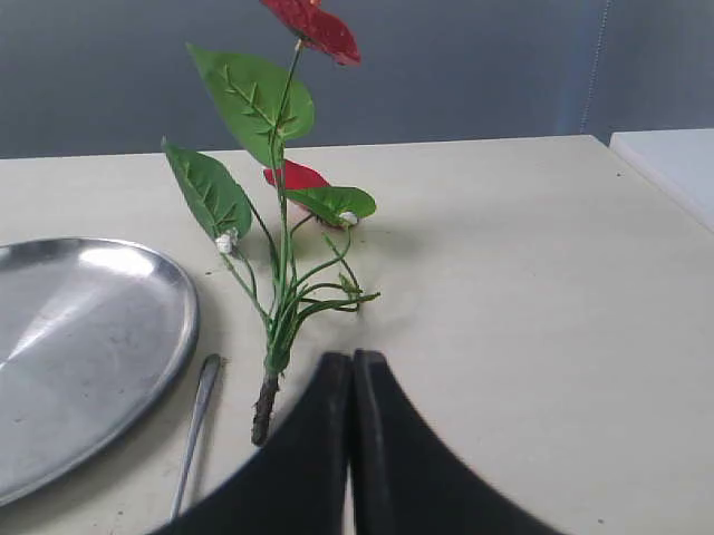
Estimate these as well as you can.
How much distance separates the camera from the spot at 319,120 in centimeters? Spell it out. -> ninety-five centimetres
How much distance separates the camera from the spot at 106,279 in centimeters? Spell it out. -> forty-five centimetres
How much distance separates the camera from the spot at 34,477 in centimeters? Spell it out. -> thirty centimetres
